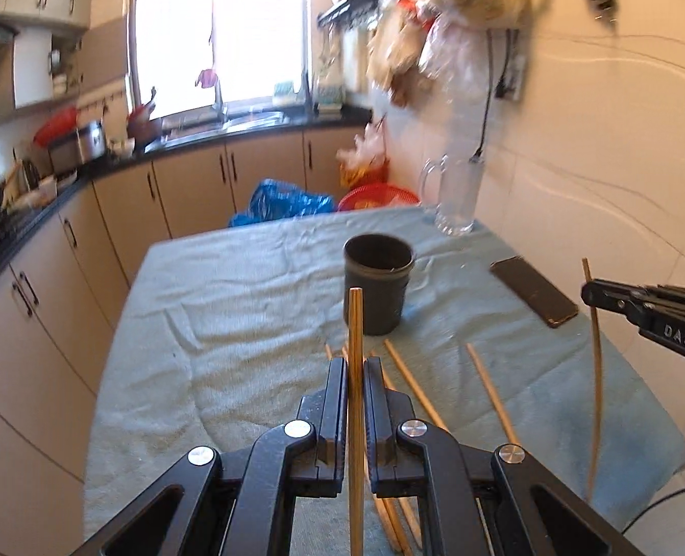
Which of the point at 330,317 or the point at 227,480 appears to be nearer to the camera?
the point at 227,480

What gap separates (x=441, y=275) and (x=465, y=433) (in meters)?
0.268

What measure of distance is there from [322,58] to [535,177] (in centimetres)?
151.8

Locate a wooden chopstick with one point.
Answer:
[355,323]

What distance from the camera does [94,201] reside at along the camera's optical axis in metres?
1.152

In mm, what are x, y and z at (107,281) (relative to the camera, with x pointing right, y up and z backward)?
(-1181, -8, -1251)

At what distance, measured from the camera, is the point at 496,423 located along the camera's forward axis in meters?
0.271

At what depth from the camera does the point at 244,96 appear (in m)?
1.673

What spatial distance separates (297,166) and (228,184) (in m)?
0.347

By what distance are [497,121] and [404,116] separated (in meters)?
0.530

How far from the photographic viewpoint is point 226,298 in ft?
1.439

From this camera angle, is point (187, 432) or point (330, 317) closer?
point (187, 432)

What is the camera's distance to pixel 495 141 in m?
0.678

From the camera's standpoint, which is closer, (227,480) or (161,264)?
(227,480)

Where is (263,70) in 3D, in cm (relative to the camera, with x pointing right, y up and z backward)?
(-51.0, 130.4, -161.2)

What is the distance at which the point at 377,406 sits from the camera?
0.086m

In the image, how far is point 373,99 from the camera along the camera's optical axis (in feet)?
4.322

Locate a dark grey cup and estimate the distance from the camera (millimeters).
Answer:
(377,290), 337 millimeters

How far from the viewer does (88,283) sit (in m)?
1.056
